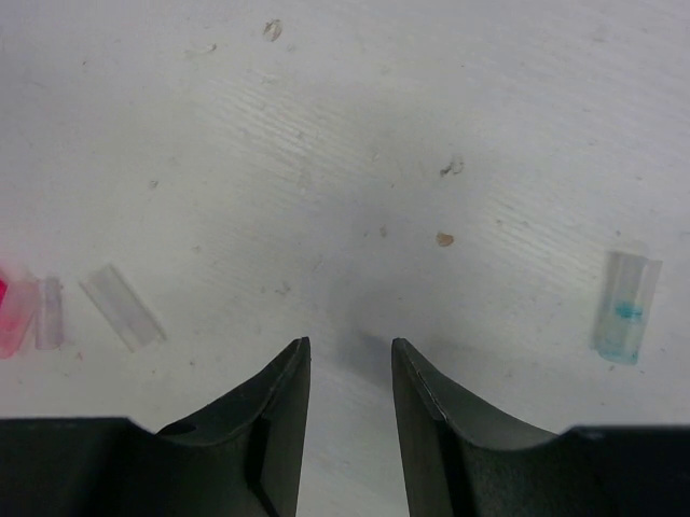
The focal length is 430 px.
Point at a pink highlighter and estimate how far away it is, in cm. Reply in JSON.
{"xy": [17, 295], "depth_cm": 20.6}
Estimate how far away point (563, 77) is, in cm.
15.0
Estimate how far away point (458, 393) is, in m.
0.095
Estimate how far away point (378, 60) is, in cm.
16.1
